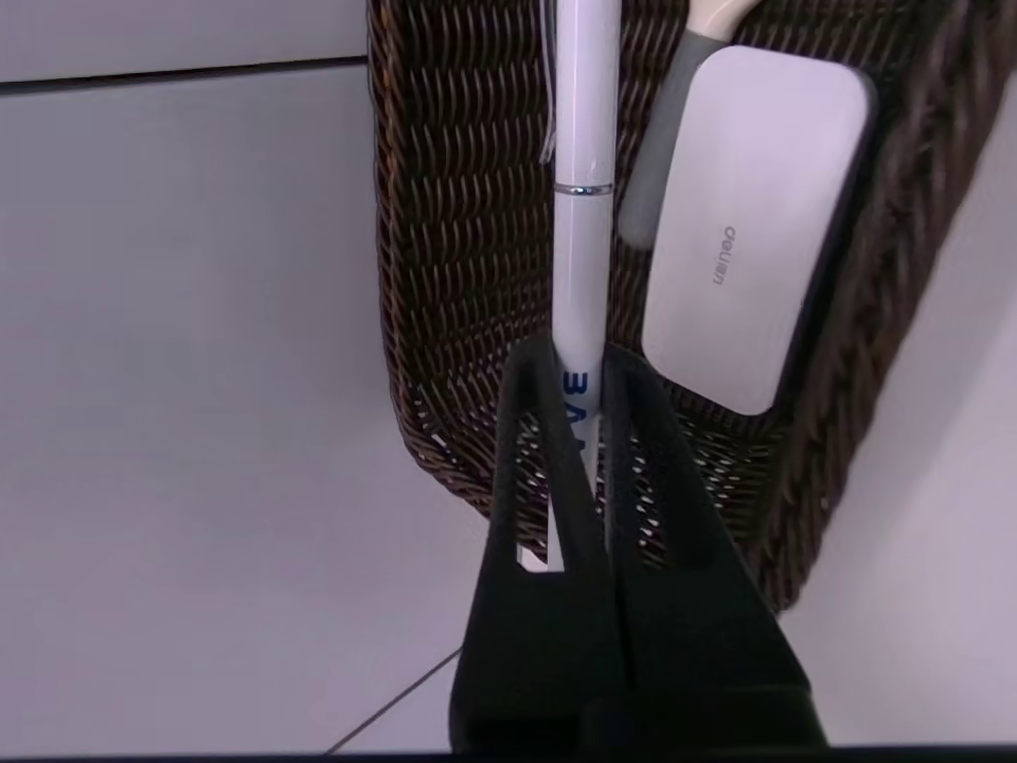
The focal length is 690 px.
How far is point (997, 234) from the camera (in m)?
0.224
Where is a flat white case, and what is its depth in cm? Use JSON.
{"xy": [753, 232], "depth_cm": 23.2}
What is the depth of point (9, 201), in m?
0.187
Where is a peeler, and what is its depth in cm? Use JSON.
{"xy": [664, 148], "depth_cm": 25.1}
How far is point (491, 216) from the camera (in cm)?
29.6
